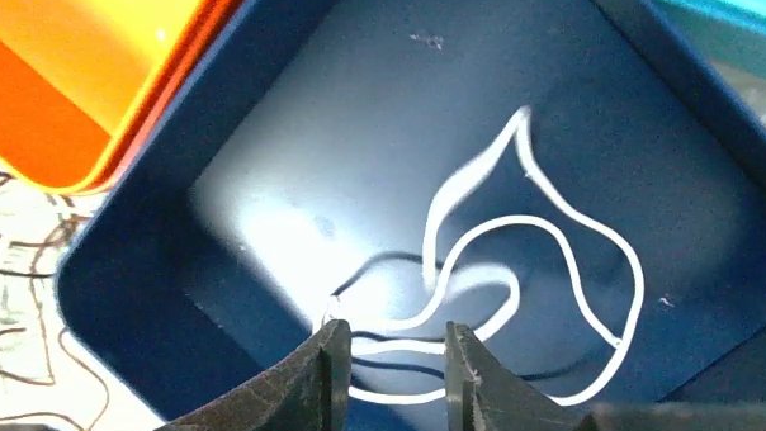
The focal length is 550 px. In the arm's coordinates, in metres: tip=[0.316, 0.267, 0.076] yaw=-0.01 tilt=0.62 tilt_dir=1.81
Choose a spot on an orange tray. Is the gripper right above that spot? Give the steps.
Orange tray: pixel (47, 51)
Going straight down, the gripper lands at: (432, 271)
Gap right in the image ~ -0.147 m
Gap up in the image ~ 0.081 m
Image right, in the arm's axes = (cos(yaw), sin(yaw)) = (cos(-0.01), sin(-0.01)) = (1.000, -0.010)
Image up, in the arm's axes = (-sin(yaw), cos(yaw)) = (0.010, 1.000)
Move = gap right * image right + gap up * image up = -0.147 * (1.000, -0.010) + 0.081 * (0.010, 1.000) = (-0.146, 0.082) m
Target = tip + move = (0.316, 0.267) + (-0.146, 0.082) = (0.170, 0.349) m
Length of the move = sqrt((-0.146)**2 + 0.082**2) = 0.167 m
Lined up (within 0.02 m)? 0.167 >= 0.02, so no
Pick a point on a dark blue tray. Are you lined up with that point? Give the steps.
Dark blue tray: pixel (369, 71)
Going straight down, the gripper lands at: (432, 271)
Gap right in the image ~ -0.022 m
Gap up in the image ~ 0.072 m
Image right, in the arm's axes = (cos(yaw), sin(yaw)) = (cos(-0.01), sin(-0.01)) = (1.000, -0.010)
Image up, in the arm's axes = (-sin(yaw), cos(yaw)) = (0.010, 1.000)
Move = gap right * image right + gap up * image up = -0.022 * (1.000, -0.010) + 0.072 * (0.010, 1.000) = (-0.021, 0.072) m
Target = tip + move = (0.316, 0.267) + (-0.021, 0.072) = (0.295, 0.339) m
Length of the move = sqrt((-0.021)**2 + 0.072**2) = 0.075 m
Lined up (within 0.02 m)? 0.075 >= 0.02, so no
